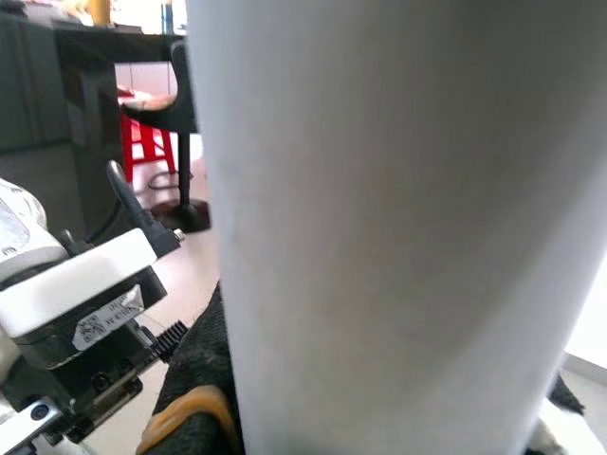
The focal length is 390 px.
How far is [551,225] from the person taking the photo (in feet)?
0.146

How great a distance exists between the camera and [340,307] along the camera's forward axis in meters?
0.049

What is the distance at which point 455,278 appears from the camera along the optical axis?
0.046 metres

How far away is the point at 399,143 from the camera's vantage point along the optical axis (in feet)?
0.132

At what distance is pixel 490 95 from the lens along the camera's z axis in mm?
38

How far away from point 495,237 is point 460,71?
0.062ft

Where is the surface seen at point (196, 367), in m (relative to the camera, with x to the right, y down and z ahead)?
(-0.019, 0.024, 0.065)

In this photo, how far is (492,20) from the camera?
0.117 feet

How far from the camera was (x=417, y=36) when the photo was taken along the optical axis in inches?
1.44

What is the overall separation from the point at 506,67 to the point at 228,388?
0.060 m

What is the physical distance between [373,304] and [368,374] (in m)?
0.011

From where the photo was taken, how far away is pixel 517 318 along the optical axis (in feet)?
0.162

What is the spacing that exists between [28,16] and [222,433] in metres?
1.247

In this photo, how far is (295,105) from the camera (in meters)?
0.042

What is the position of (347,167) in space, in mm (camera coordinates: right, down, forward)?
(5, -7, 43)

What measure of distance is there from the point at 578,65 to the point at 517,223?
17 millimetres

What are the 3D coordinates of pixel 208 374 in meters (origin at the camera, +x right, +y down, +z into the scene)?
(-0.017, 0.025, 0.065)

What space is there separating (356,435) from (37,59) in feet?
3.870
